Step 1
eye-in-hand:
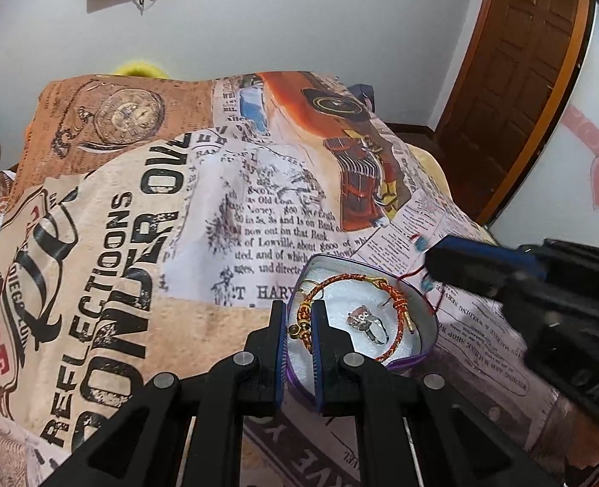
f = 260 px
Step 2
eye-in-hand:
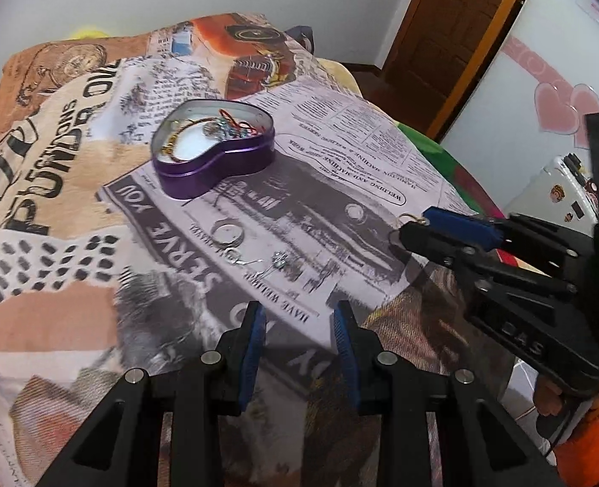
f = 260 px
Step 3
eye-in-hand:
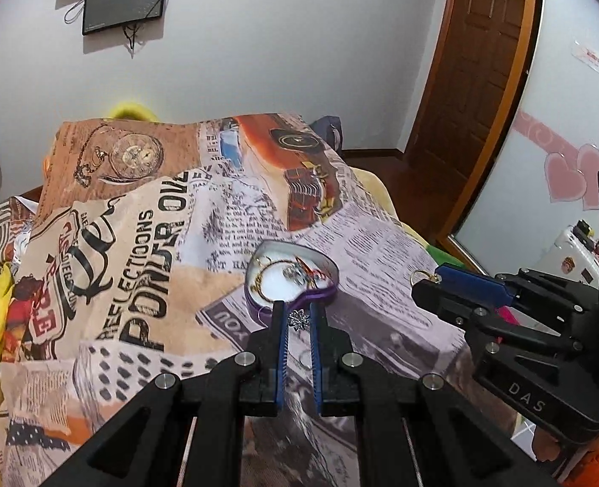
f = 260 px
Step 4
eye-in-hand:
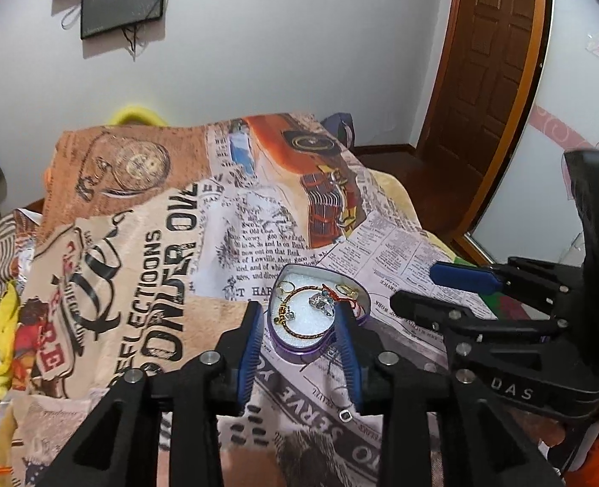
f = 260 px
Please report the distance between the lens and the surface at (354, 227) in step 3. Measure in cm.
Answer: 37.5
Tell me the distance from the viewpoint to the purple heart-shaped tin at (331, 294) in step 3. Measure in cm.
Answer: 26.2
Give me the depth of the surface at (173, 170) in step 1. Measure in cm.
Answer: 21.1
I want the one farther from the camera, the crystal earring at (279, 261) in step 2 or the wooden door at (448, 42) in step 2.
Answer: wooden door
